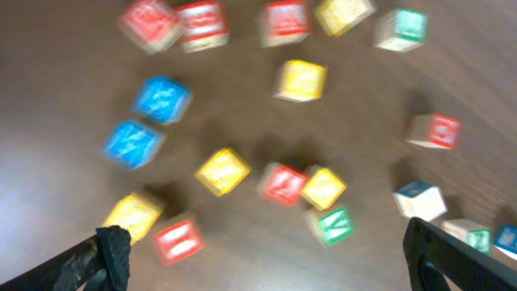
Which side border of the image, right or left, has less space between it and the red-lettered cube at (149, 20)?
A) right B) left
B) left
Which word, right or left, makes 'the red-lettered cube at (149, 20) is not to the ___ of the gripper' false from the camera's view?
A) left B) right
A) left
